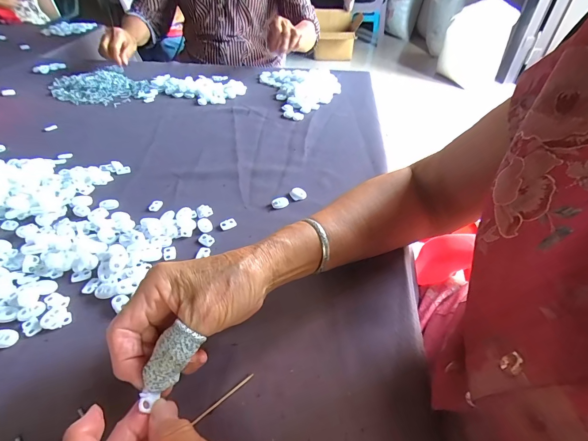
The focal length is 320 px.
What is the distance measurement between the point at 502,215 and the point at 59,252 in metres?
0.42

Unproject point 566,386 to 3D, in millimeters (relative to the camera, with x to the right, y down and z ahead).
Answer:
(129, 79, 151)

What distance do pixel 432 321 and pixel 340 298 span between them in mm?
127

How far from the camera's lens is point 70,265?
0.34m

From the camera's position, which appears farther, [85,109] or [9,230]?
[85,109]

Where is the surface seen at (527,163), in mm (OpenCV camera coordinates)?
(156, -38, 213)

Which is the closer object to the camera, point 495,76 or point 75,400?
point 75,400

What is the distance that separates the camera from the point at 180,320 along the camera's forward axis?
211 mm

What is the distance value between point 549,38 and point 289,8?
1.91 metres

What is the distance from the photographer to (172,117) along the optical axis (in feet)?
1.96

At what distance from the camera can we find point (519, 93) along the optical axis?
0.809 feet

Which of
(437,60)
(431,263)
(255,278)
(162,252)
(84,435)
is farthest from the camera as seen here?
(437,60)

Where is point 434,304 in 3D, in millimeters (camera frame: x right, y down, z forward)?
(170, 101, 385)

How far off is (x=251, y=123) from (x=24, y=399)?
489 millimetres

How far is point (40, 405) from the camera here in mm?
244

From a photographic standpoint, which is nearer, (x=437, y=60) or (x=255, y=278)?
(x=255, y=278)

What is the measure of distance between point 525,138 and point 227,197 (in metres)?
0.33

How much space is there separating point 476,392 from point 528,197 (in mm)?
128

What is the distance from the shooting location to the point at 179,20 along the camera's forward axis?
135.2cm

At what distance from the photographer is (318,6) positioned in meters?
2.37

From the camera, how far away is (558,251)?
0.17 metres

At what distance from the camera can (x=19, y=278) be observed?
32.5 centimetres

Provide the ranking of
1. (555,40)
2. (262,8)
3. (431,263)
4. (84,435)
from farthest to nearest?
(555,40)
(262,8)
(431,263)
(84,435)
